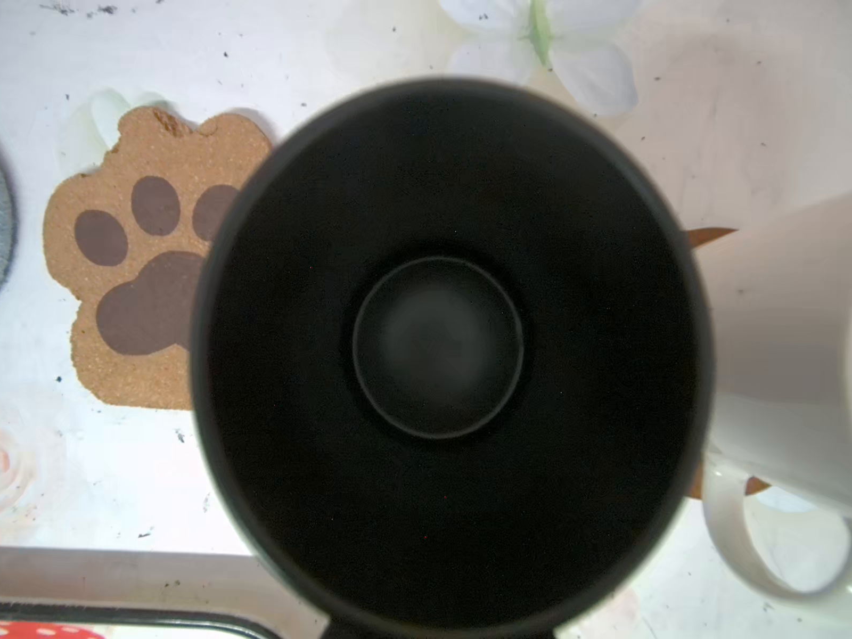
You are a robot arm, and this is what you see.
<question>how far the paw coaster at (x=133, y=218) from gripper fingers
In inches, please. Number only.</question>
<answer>6.8</answer>
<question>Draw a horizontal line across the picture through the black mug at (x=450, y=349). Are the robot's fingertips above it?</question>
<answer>no</answer>
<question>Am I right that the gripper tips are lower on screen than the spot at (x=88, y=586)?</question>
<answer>no</answer>
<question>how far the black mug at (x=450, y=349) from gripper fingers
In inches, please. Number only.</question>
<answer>2.7</answer>
